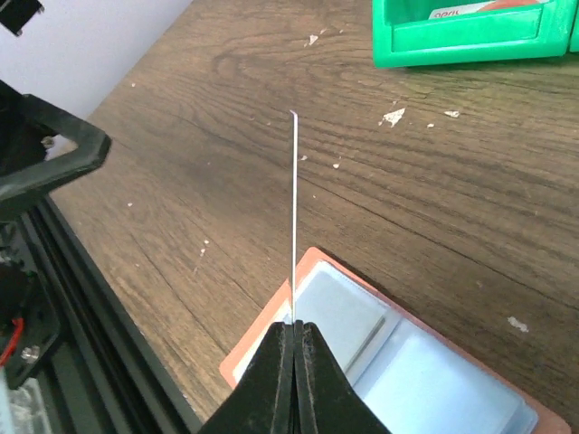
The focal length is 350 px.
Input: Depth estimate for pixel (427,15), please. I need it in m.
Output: Estimated at 0.301 m.
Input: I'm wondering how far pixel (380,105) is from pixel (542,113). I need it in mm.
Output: Around 111 mm.
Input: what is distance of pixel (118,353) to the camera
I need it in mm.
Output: It's roughly 293 mm from the lens.
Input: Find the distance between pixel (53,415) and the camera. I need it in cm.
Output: It's 28.8 cm away.
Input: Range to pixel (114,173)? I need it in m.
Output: Around 0.440 m.
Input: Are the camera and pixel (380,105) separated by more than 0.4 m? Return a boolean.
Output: false
